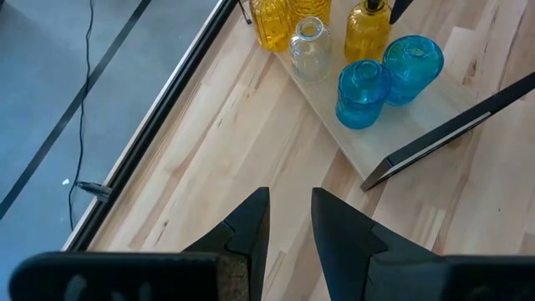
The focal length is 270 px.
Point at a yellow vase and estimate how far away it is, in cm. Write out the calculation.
Position in the image: (369, 25)
Endpoints: (347, 31), (389, 31)
Size in pixels = 389 - 347 = 42 px
Real size ≈ 5.7 cm
Depth = focal length · real size / size in pixels = 270 · 5.7 / 42 = 36.6 cm
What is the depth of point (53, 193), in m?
1.529
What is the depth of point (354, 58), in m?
0.414
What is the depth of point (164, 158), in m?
0.496
